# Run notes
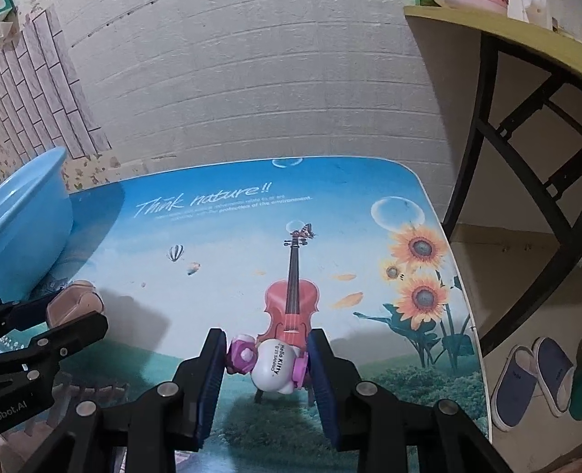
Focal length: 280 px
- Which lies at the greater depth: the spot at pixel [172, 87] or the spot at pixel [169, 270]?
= spot at pixel [172, 87]
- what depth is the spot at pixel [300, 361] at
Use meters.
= 0.102
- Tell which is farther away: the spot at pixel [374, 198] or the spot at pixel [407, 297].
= spot at pixel [374, 198]
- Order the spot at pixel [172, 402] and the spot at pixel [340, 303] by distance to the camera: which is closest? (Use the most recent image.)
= spot at pixel [172, 402]
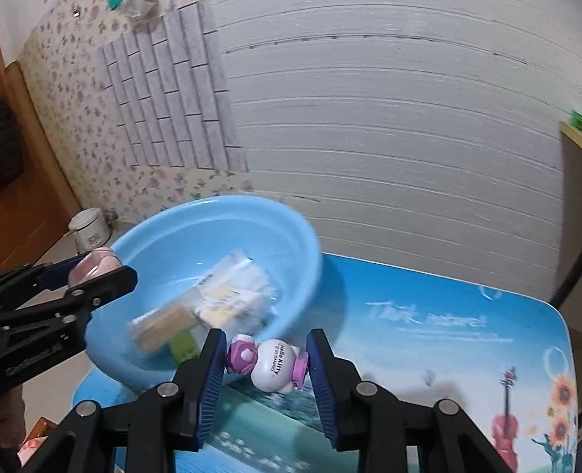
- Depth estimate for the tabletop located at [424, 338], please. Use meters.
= 0.266
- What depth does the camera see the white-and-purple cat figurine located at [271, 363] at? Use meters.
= 0.099
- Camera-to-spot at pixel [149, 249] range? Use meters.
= 0.328
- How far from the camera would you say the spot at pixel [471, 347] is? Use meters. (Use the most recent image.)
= 0.245
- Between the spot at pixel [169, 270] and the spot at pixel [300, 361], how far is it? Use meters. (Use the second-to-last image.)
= 0.152
